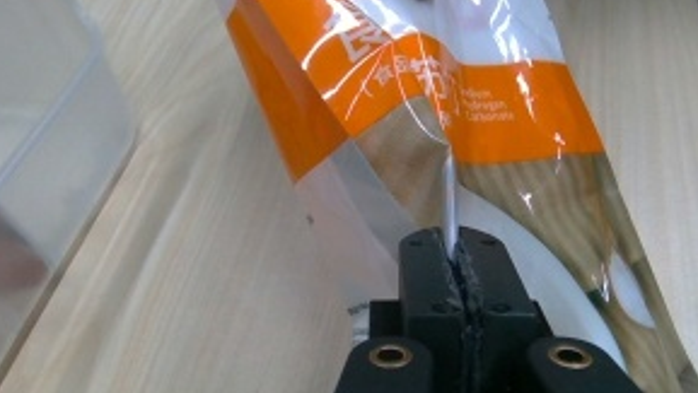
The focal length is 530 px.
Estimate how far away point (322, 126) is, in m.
0.13
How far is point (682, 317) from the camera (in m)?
0.18
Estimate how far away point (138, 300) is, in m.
0.19
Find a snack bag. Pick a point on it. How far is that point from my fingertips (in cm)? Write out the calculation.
Where the fingertips would meet: pixel (445, 273), depth: about 11.4 cm
Snack bag: pixel (416, 90), depth: about 12.5 cm
Ahead = object depth - fingertip depth = 12.5 - 11.4 = 1.1 cm
Right of the fingertips: about -0.6 cm
Down from the fingertips: about -4.3 cm
Distance = sqrt(ahead^2 + right^2 + down^2) = sqrt(1.1^2 + (-0.6)^2 + (-4.3)^2) = 4.5 cm
